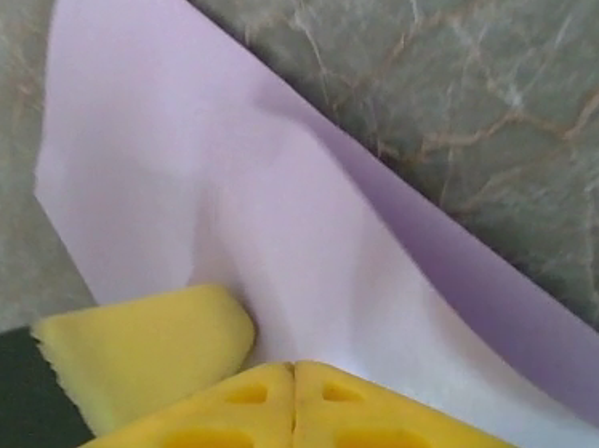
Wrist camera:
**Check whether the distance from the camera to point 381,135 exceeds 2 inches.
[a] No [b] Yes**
b

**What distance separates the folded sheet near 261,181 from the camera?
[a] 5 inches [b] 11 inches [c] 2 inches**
a

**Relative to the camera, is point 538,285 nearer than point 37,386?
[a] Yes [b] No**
a

